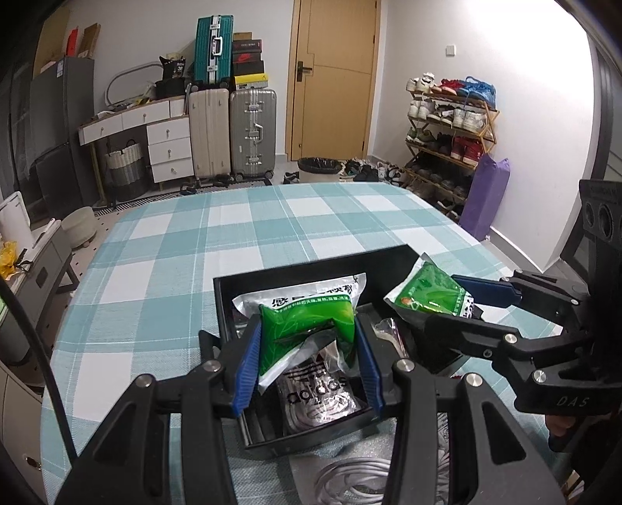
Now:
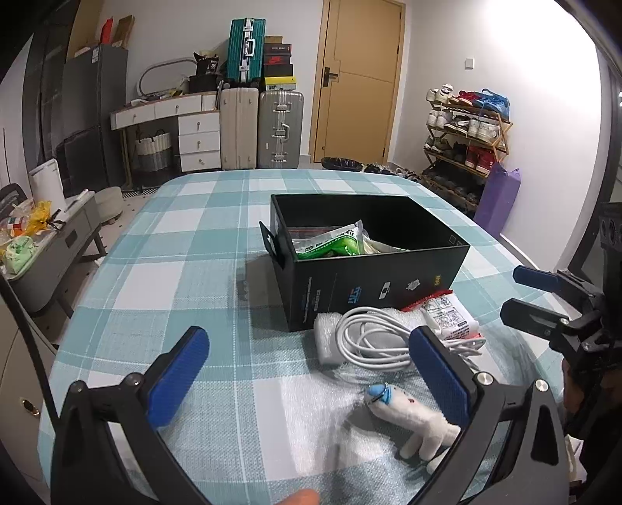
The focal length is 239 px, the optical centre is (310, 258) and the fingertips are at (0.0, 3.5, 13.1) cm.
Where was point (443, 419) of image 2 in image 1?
out of view
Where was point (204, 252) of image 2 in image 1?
[154, 337]
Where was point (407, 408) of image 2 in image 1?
out of view
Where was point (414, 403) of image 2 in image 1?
out of view
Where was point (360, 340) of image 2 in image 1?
[342, 492]
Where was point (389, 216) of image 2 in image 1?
[380, 271]
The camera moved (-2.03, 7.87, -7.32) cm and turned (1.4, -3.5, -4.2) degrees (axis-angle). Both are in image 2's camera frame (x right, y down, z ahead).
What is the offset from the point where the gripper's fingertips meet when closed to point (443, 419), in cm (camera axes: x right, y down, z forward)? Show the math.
Match in image 1: out of view, so can't triangulate
Depth by eye ≈ 10.3 cm
Right of the camera ≈ 8.1 cm
Down from the camera ≈ 9.8 cm
From the fingertips = (right, down, depth) − fingertips = (8.1, 9.8, 10.3) − (0.0, 3.5, 13.1) = (8.1, 6.3, -2.8) cm
If I closed now, would that point be between the fingertips? no
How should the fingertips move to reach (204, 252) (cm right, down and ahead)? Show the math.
Match in image 1: (154, 337)
Lens distortion: too large to triangulate
Depth by eye ≈ 27.0 cm
Right of the camera ≈ -12.8 cm
Down from the camera ≈ -0.7 cm
From the fingertips = (right, down, depth) − fingertips = (-12.8, -0.7, 27.0) − (0.0, 3.5, 13.1) = (-12.8, -4.2, 13.9) cm
If I closed now, would that point be between the fingertips? no
